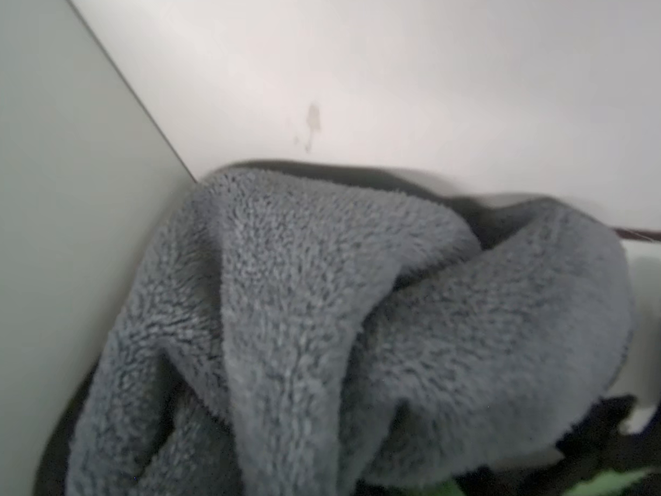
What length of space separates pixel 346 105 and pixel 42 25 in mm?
55

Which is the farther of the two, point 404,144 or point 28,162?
point 404,144

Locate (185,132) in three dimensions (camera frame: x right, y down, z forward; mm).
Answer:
(-37, -27, 88)

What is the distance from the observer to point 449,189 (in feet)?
0.306

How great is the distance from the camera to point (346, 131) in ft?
0.263

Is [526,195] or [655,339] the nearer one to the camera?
[526,195]

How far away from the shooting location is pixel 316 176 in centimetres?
9.5

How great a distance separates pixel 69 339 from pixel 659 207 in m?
0.138

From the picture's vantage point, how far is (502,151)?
0.080 meters

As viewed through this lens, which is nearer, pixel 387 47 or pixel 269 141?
pixel 387 47

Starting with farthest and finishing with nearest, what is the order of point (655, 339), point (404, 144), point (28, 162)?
point (655, 339) → point (404, 144) → point (28, 162)

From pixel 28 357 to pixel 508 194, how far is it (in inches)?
4.34

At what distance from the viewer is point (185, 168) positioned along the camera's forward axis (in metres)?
0.100

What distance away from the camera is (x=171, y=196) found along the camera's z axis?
9.5 centimetres

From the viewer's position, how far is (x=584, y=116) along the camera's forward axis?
0.069m

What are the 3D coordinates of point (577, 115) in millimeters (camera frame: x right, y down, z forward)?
(45, -23, 69)

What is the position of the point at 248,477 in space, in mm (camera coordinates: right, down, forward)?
(-15, 39, 67)

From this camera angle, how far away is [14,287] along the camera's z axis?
0.062 meters

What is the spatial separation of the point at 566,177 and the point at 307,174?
0.060 m

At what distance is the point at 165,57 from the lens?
0.226 ft

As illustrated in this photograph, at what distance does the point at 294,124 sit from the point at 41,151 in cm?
4.9

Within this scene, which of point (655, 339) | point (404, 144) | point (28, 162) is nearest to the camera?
point (28, 162)

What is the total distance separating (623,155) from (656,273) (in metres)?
0.070
